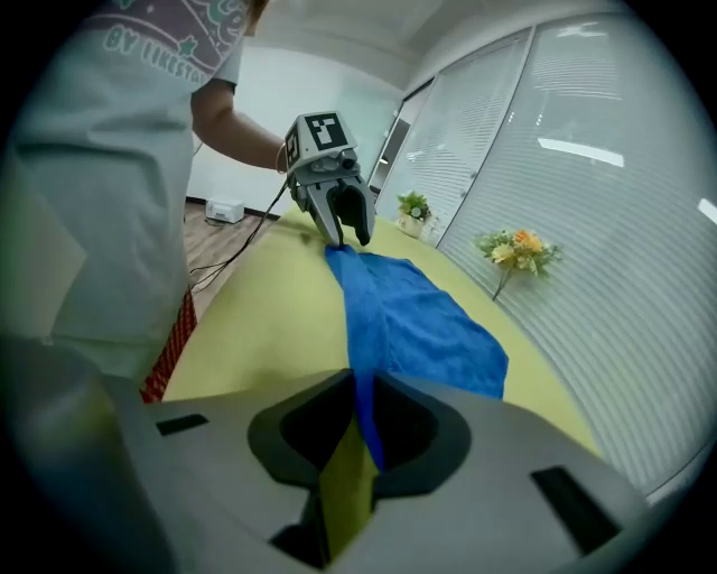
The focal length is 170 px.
**Work out how far the surface at (217, 262) is from the camera's viewpoint. I need it in m. Leave out the unit.**
1.159

**Quick one: depth of the surface at (518, 322)? I need it in m. Leave out the unit.**
0.370

**Depth to the surface at (435, 332), please. I need it in m. Leave out the unit.**
0.170

**Is the surface at (235, 210) at less than 1 m from the camera?**
No.

**Is the surface at (229, 313) at a shallower depth than the surface at (410, 150)?**
Yes.

**Does the surface at (409, 321) sit beyond the 0.09 m mark from the camera?**
Yes.

